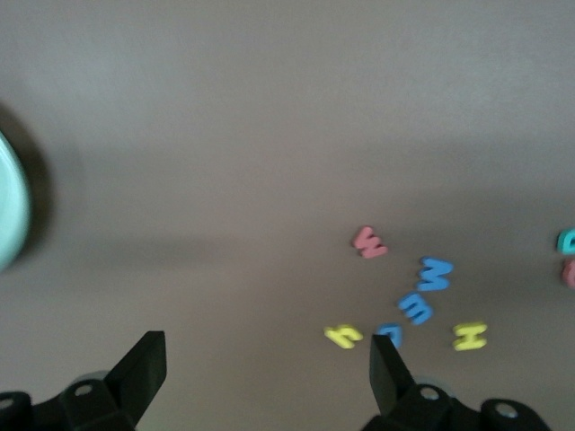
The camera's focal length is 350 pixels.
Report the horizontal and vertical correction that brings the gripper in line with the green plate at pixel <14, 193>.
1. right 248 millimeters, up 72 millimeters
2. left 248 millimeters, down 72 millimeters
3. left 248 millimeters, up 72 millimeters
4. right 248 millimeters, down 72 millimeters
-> 3
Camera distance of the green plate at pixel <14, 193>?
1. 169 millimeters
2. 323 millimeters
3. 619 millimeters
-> 2
